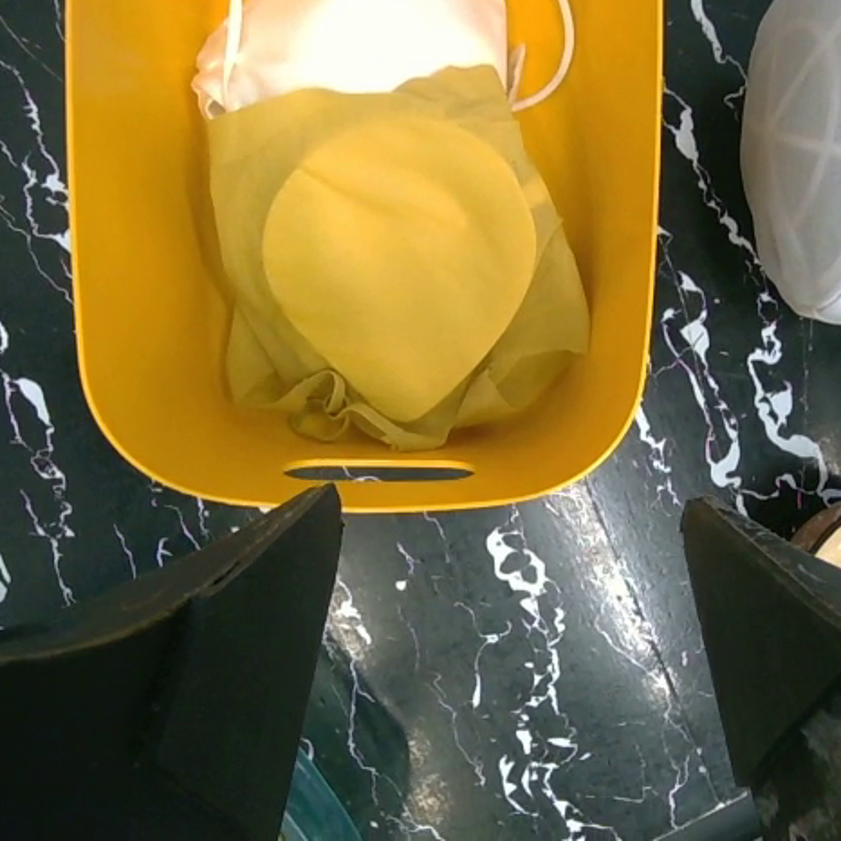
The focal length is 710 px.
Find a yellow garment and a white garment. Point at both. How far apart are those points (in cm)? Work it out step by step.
Yellow garment: at (401, 264), depth ≈ 32.9 cm
White garment: at (345, 33), depth ≈ 30.1 cm
Gap in the image plane ≈ 9.6 cm
Depth gap = 32.9 − 30.1 = 2.8 cm
Straight-line distance = √(gap in the image plane² + depth gap²) = √(9.6² + 2.8²) = 10.0 cm
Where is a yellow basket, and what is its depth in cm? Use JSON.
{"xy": [148, 304], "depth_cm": 28.8}
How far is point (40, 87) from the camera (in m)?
0.352
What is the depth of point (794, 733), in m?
0.096
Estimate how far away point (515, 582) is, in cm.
38.5
